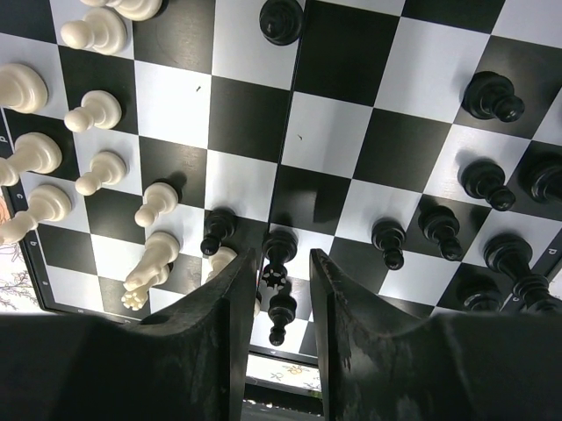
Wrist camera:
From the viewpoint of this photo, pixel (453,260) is 138 mm away.
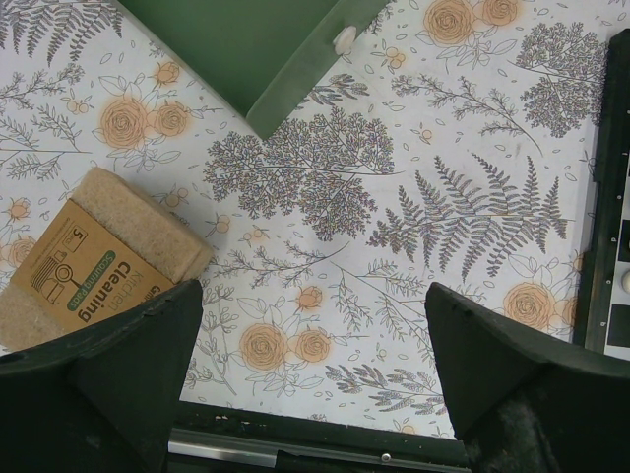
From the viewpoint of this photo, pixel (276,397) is 314 mm away.
